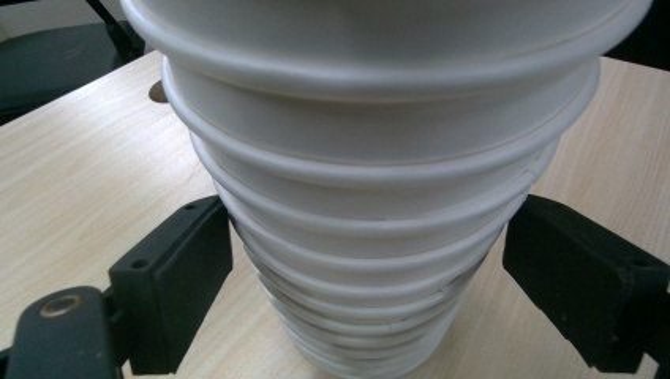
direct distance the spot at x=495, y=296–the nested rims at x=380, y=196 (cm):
15.5
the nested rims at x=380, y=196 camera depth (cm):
5.2
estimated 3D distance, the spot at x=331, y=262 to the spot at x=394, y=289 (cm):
1.7
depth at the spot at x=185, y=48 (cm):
4.2
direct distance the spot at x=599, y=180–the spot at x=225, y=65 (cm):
25.8
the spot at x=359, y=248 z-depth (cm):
6.3
